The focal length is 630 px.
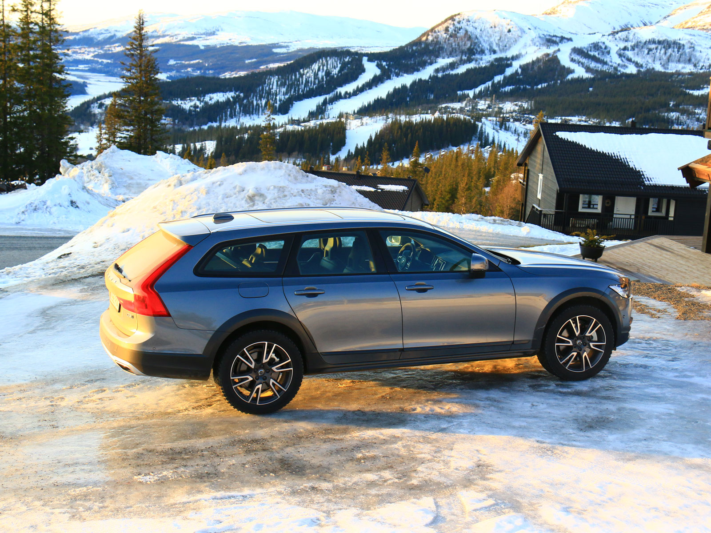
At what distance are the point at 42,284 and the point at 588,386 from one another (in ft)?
30.6

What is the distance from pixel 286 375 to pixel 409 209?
6584 cm

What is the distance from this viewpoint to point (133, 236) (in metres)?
13.9

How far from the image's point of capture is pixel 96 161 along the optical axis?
34.7 m

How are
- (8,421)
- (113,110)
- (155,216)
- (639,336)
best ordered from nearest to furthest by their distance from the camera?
(8,421)
(639,336)
(155,216)
(113,110)

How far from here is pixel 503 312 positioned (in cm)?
574

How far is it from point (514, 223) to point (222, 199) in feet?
49.4

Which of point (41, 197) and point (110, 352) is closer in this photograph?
point (110, 352)

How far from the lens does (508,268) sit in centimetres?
584

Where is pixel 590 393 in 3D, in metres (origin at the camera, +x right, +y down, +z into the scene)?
(2.17, 1.17, 5.83)

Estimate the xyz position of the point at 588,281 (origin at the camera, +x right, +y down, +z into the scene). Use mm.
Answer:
(2197, 141, 5965)

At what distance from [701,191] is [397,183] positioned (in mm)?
42971

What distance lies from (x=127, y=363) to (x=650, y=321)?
6.93m

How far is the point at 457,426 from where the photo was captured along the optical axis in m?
5.08

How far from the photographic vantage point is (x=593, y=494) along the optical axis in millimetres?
3980

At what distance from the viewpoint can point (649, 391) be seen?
5.91 meters

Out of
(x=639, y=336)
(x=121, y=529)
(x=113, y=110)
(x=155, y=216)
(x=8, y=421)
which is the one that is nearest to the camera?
(x=121, y=529)

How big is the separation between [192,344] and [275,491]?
1.51 meters

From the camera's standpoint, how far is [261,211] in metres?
6.25

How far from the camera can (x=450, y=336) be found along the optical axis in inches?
222

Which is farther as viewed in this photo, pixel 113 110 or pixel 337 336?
pixel 113 110

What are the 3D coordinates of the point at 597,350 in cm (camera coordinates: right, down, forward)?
(234, 81, 610)
